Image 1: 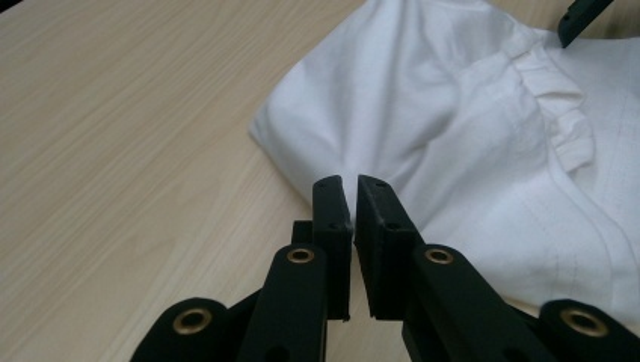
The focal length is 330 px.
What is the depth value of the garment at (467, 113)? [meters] approx. 0.155 meters
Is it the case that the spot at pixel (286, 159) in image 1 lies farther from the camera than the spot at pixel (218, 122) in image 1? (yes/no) no
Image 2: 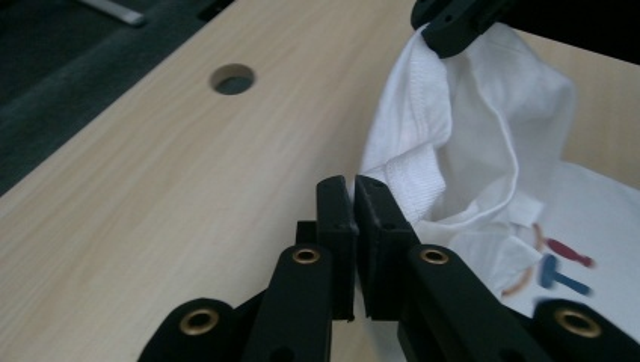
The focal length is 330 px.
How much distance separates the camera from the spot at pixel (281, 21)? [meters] approx. 0.410 meters
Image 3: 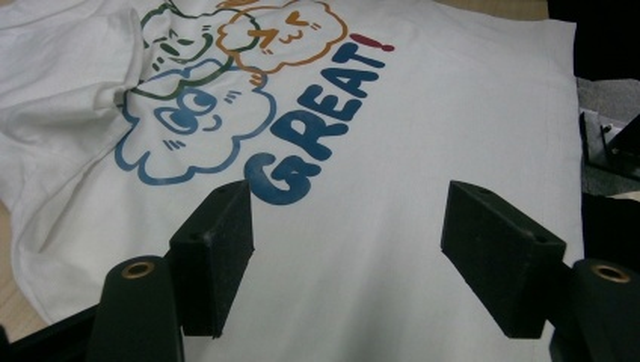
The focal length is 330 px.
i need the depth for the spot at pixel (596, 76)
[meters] approx. 1.210 meters
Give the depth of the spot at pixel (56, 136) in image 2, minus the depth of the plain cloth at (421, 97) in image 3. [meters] 0.980 meters
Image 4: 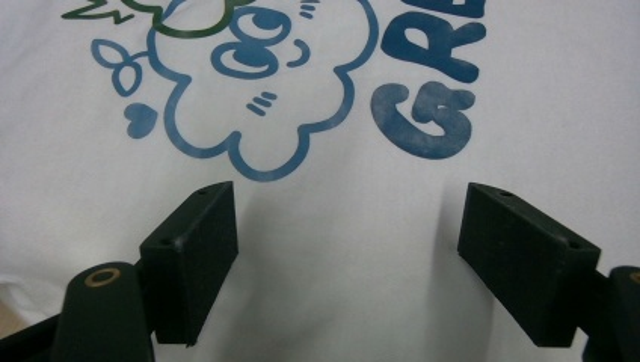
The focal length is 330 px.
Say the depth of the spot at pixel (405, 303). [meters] approx. 0.124 meters
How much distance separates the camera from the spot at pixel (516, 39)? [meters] approx. 0.162 meters
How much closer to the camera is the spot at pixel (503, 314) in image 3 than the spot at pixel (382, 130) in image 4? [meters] 0.072 meters
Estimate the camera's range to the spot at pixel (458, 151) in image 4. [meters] approx. 0.144 meters
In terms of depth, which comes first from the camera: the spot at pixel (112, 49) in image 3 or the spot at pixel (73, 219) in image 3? the spot at pixel (73, 219) in image 3
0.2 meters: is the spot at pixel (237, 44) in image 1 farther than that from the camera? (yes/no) yes
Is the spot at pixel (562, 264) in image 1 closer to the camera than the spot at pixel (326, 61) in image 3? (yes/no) yes
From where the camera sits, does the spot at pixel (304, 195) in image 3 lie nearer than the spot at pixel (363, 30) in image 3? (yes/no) yes
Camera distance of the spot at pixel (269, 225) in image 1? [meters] approx. 0.184 meters
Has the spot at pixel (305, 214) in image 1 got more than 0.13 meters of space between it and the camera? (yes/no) yes
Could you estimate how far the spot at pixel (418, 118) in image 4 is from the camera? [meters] approx. 0.149 meters
